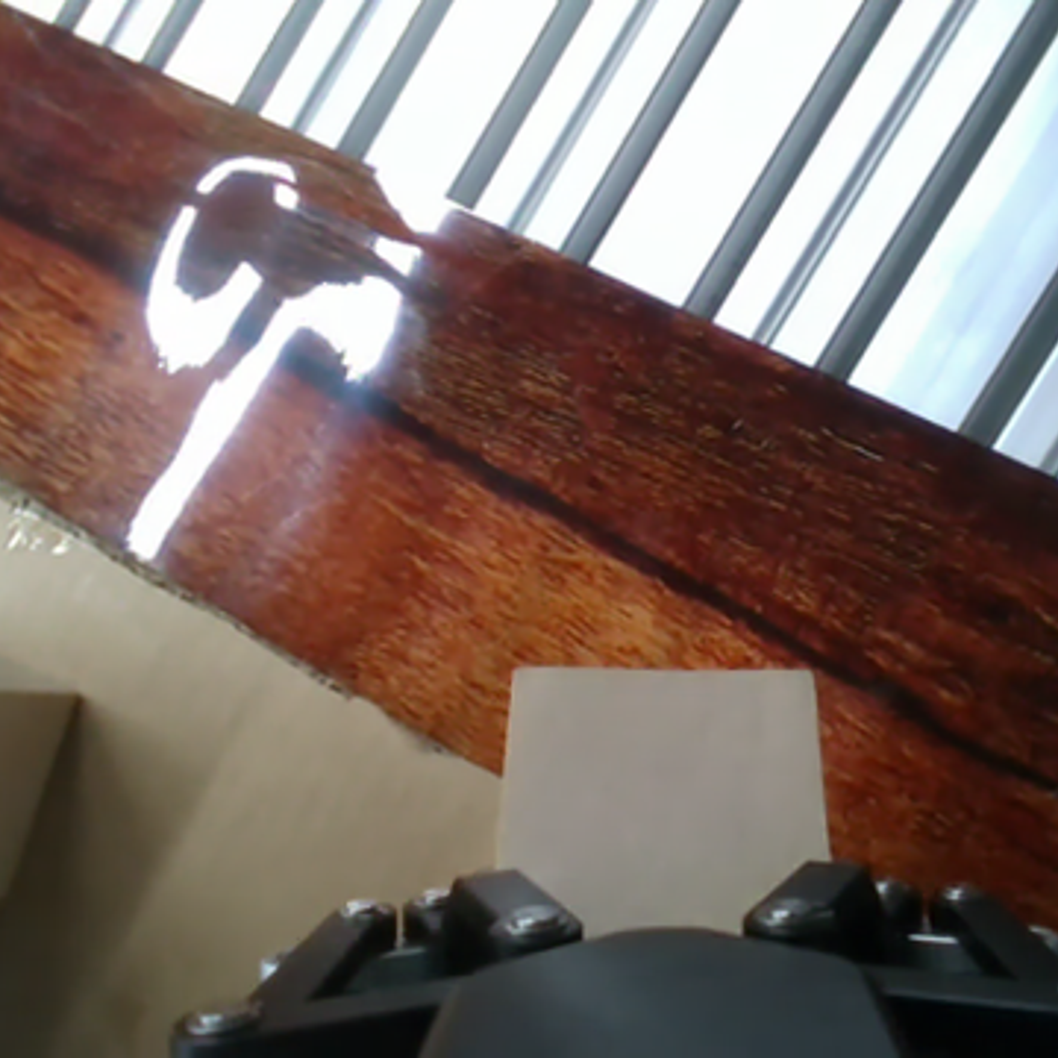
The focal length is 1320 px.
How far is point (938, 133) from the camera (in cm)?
33.7
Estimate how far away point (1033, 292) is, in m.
0.324
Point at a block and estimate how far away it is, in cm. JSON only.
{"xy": [665, 794], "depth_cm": 22.0}
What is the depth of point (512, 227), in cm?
36.9
